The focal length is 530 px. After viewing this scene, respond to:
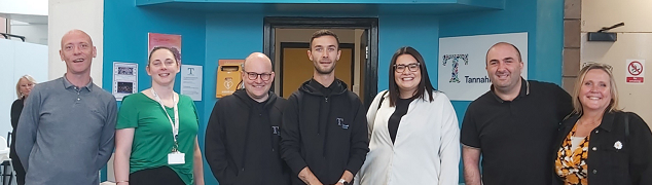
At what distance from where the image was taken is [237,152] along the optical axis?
259 centimetres

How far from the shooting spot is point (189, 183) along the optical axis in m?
2.77

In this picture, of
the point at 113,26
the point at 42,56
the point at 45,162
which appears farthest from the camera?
the point at 42,56

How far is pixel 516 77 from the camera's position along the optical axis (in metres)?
2.65

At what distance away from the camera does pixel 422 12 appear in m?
4.71

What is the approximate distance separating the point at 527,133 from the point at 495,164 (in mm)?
223

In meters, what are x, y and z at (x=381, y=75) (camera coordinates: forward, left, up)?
(4.91, -0.51, 0.16)

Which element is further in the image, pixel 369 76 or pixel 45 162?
pixel 369 76

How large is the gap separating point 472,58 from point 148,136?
304cm

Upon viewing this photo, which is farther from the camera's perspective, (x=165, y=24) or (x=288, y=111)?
(x=165, y=24)

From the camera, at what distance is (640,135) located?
228 cm

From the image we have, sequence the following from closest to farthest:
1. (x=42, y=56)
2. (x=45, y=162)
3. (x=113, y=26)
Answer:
(x=45, y=162) < (x=113, y=26) < (x=42, y=56)

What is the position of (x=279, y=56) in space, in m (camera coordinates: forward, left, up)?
(8.70, 0.78, 0.60)

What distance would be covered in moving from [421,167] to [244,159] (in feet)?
2.86

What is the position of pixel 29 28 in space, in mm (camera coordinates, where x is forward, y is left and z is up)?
(9953, 5623, 1218)

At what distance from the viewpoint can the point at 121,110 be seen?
8.55 ft

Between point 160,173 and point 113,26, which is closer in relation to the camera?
point 160,173

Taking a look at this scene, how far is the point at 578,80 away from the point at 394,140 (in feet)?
3.01

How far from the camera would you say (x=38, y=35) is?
9.93 metres

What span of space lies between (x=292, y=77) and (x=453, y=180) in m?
6.50

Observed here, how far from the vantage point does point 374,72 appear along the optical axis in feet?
16.1

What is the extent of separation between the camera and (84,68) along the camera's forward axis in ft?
8.36

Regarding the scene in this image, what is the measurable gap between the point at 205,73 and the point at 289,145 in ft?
8.44
